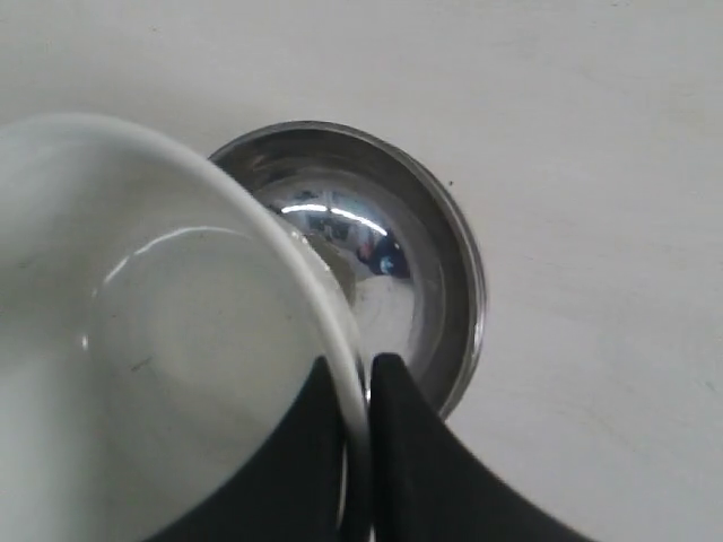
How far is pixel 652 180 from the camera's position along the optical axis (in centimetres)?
25.4

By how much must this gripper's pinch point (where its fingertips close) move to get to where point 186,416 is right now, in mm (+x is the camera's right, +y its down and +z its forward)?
(-51, 18, 46)

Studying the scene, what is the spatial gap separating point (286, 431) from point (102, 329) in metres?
0.110

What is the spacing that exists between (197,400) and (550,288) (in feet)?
0.568

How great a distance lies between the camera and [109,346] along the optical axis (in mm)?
171

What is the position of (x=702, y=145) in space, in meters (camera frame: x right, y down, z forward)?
(0.151, -0.045, 0.248)

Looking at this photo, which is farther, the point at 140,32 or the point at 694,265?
the point at 140,32

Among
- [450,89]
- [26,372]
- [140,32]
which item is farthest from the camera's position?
[140,32]

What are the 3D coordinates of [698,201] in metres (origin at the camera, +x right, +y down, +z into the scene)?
(0.149, -0.020, 0.248)

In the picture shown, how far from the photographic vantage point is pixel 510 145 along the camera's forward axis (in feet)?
0.899

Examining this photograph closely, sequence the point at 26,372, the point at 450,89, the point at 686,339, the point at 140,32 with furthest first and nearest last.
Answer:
the point at 140,32 > the point at 450,89 > the point at 686,339 > the point at 26,372

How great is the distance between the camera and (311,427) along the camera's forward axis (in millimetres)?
86

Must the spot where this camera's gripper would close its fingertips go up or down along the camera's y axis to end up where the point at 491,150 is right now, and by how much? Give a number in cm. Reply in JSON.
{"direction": "up", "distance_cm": 8.0}

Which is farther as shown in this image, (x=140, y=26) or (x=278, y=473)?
(x=140, y=26)

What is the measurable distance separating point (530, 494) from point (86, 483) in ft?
0.645

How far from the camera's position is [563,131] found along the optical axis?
0.267 meters

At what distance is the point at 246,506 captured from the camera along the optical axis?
0.216 ft

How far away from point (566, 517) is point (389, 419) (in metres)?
0.217

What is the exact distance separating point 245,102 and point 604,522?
0.281m

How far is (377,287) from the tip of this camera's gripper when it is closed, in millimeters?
155

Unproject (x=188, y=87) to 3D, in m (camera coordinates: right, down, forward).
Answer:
(-0.102, -0.095, 0.333)

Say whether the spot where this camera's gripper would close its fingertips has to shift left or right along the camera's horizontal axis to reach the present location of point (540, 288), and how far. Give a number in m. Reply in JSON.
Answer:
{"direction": "right", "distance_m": 0.087}

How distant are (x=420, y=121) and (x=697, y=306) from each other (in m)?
0.154

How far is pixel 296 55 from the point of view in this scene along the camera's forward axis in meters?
0.312

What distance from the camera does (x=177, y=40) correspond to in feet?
1.103

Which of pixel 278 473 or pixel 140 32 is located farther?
pixel 140 32

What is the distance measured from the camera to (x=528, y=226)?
270 millimetres
